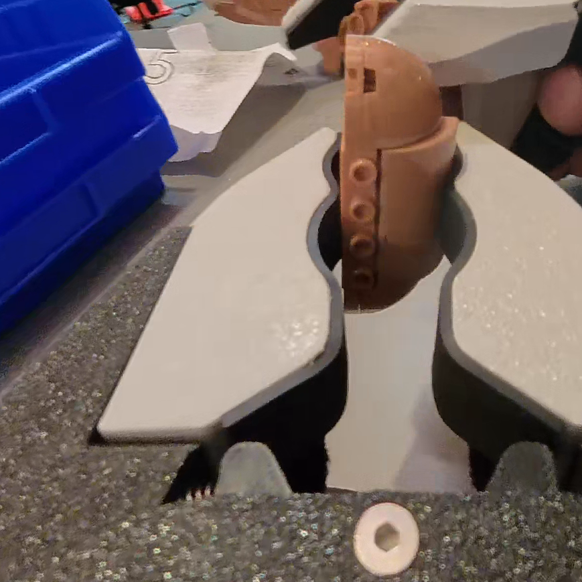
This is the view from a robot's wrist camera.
Pixel x=39, y=206 is at a depth of 0.277 m.
The direct distance between pixel x=158, y=153 and pixel x=239, y=462 works out to 0.291 m.
A straight line from pixel x=174, y=282 to pixel x=39, y=206 would be 0.216 m long.
The camera sees pixel x=332, y=245 at a depth of 0.104 m.
Pixel x=174, y=282 has a depth from the camera of 0.089 m.
